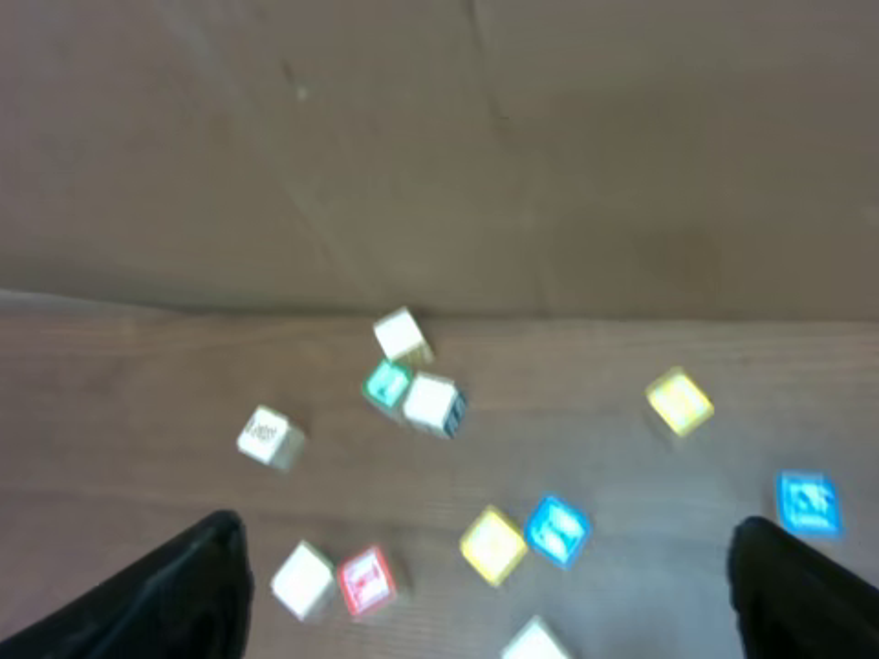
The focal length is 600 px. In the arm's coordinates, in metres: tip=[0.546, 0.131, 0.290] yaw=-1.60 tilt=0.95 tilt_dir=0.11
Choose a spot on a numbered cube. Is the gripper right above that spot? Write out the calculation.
Numbered cube: at (271, 440)
Going straight down, the gripper lands at: (597, 627)
Gap right in the picture: about -0.219 m
Gap up in the picture: about 0.117 m
Picture right, in the arm's axes = (cos(yaw), sin(yaw)) = (cos(-1.60), sin(-1.60)) = (-0.029, -1.000)
Picture up, in the arm's axes = (-sin(yaw), cos(yaw)) = (1.000, -0.029)
Move = gap right * picture right + gap up * picture up = -0.219 * (-0.029, -1.000) + 0.117 * (1.000, -0.029) = (0.123, 0.216) m
Target = tip + move = (0.546, 0.131) + (0.123, 0.216) = (0.669, 0.347) m
Length of the move = sqrt(0.123^2 + 0.216^2) = 0.249 m
Lined up (within 0.02 m)? 0.249 >= 0.02, so no
